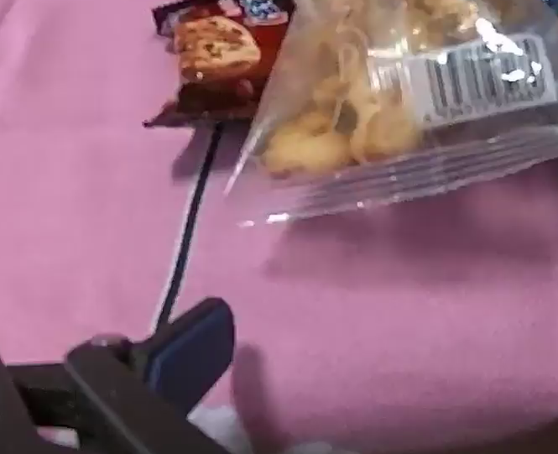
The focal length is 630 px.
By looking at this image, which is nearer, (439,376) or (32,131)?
(439,376)

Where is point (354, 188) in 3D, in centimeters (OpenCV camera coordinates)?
(1.9, -1.0, 15.7)

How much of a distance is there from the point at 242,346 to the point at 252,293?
0.017m

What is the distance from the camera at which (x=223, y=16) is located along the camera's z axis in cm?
21.1

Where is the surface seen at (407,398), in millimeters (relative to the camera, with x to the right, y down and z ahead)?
(32, 45, 158)

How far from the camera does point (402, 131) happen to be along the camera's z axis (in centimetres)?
14.7

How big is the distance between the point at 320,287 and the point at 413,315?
2.8 centimetres

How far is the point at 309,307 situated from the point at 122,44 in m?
0.159

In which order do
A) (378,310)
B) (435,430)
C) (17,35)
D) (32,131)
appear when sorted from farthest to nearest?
(17,35)
(32,131)
(378,310)
(435,430)

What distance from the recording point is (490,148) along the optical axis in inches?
5.56

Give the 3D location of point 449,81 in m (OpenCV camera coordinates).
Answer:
(0.040, -0.035, 0.142)

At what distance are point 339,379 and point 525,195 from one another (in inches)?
3.23

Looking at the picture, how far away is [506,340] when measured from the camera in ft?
0.525

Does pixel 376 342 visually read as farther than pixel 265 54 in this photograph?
No

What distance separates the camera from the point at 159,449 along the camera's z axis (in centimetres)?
7.3

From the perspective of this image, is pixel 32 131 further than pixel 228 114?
Yes

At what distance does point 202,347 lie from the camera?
0.121 meters

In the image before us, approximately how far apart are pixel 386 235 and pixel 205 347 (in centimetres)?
8.3

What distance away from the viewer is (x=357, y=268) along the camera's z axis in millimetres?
183

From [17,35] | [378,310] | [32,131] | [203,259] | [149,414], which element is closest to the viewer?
[149,414]

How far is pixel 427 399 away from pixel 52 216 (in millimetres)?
144

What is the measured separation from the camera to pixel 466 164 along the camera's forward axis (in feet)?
0.474

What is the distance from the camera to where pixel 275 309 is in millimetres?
181
